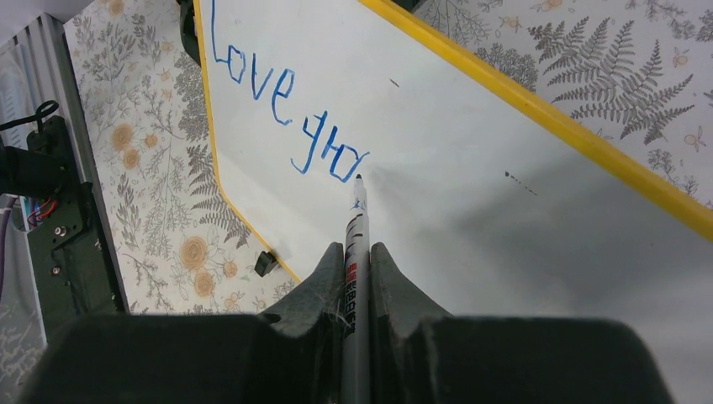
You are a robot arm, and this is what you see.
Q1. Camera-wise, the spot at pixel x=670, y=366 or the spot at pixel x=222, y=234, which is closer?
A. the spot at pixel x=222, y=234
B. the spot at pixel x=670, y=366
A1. B

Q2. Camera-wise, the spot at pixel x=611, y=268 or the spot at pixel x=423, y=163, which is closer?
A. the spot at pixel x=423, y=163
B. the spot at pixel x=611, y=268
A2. B

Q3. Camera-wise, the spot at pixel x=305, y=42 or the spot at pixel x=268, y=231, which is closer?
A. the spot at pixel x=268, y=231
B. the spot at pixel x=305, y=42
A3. B

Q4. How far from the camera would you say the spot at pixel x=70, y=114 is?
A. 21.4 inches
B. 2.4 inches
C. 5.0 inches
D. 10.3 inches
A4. A

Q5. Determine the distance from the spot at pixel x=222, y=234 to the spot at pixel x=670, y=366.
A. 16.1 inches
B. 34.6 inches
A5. A

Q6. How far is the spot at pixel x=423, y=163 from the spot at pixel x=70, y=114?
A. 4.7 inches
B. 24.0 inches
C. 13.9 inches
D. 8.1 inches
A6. B

